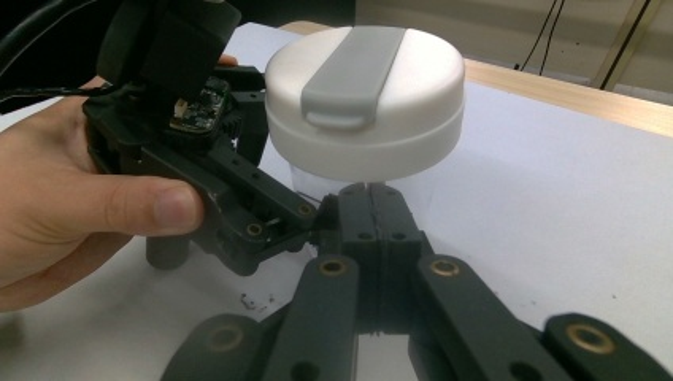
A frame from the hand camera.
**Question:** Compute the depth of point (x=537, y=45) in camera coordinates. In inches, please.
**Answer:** 48.8

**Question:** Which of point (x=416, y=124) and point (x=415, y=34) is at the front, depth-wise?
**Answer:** point (x=416, y=124)

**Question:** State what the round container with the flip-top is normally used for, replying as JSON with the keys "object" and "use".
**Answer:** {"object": "lidded container", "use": "storing and dispensing contents"}

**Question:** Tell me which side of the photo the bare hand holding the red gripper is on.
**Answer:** The hand is on the left, but the gripper it holds is black, not red.

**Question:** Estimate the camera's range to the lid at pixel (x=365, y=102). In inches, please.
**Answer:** 4.3

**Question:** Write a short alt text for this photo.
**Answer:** Hand and grippers near a lidded container

